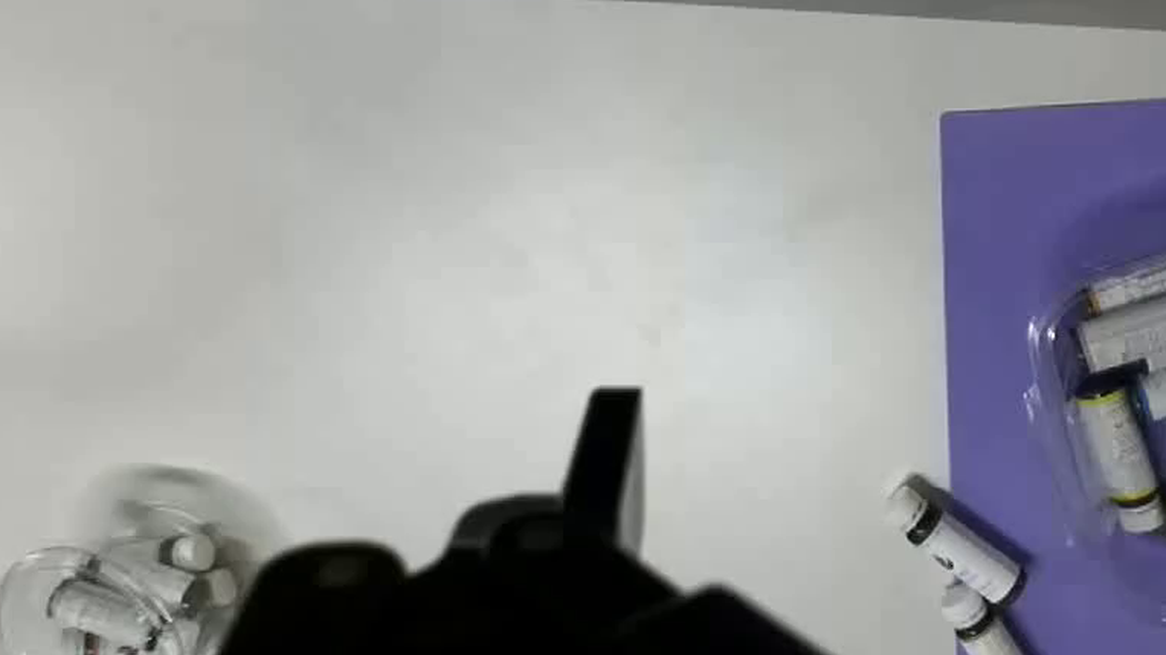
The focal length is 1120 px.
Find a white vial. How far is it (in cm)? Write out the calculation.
Pixel: (968, 558)
Opposite edges: (891, 487), (1010, 595)
Apparent size = √((1010 - 891)² + (595 - 487)²) = 161 px
Physical size ≈ 8.1 cm
Depth = focal length × physical size / apparent size = 1120 × 8.1 / 161 = 56.3 cm
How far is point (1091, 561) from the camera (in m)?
0.587
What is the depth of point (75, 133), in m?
0.616
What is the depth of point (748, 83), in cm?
55.2
